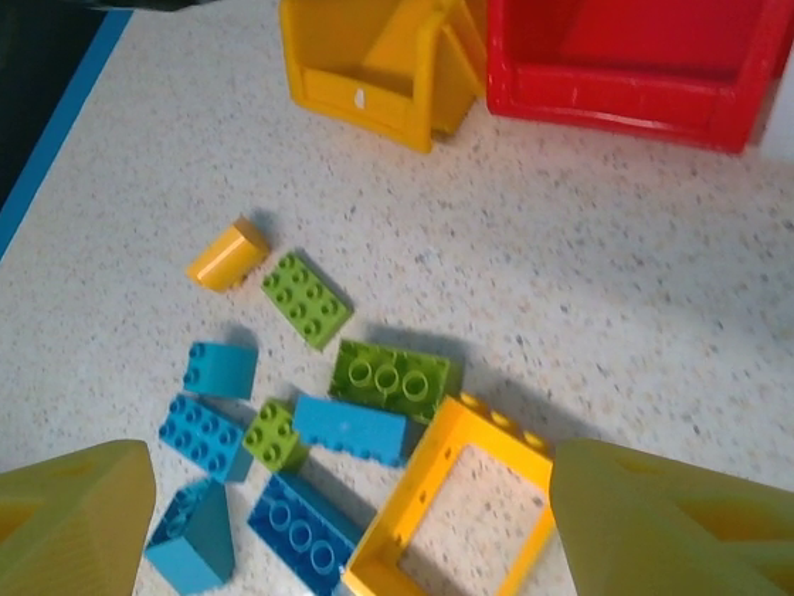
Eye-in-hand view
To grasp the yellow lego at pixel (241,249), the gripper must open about 0.03 m.
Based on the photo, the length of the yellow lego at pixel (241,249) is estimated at 0.05 m.
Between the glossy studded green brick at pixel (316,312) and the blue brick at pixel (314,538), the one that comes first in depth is the blue brick.
